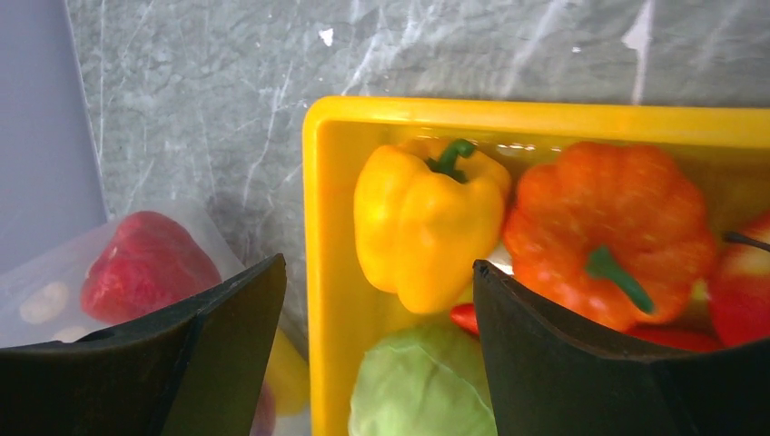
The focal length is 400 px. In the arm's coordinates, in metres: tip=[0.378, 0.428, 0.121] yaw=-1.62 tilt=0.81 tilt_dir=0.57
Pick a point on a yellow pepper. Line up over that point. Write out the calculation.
Yellow pepper: at (431, 195)
Going straight down, the gripper lands at: (420, 241)
Gap right in the image ≈ 0.006 m
Gap up in the image ≈ 0.022 m
Image right, in the arm's axes = (cos(yaw), sin(yaw)) = (cos(-1.62), sin(-1.62)) = (-0.049, -0.999)
Image up, in the arm's axes = (-sin(yaw), cos(yaw)) = (0.999, -0.049)
Move = gap right * image right + gap up * image up = 0.006 * (-0.049, -0.999) + 0.022 * (0.999, -0.049) = (0.022, -0.007) m
Goal = tip + move = (0.378, 0.428) + (0.022, -0.007) = (0.400, 0.421) m
Length of the move = sqrt(0.022^2 + (-0.007)^2) = 0.023 m
Lined up already (within 0.02 m)? 0.023 >= 0.02, so no
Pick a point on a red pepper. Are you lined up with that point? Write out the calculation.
Red pepper: at (153, 268)
Going straight down, the gripper lands at: (420, 241)
Gap right in the image ≈ -0.182 m
Gap up in the image ≈ -0.041 m
Image right, in the arm's axes = (cos(yaw), sin(yaw)) = (cos(-1.62), sin(-1.62)) = (-0.049, -0.999)
Image up, in the arm's axes = (-sin(yaw), cos(yaw)) = (0.999, -0.049)
Move = gap right * image right + gap up * image up = -0.182 * (-0.049, -0.999) + (-0.041) * (0.999, -0.049) = (-0.032, 0.184) m
Goal = tip + move = (0.378, 0.428) + (-0.032, 0.184) = (0.346, 0.612) m
Length of the move = sqrt((-0.032)^2 + 0.184^2) = 0.187 m
Lined up (within 0.02 m)? 0.187 >= 0.02, so no
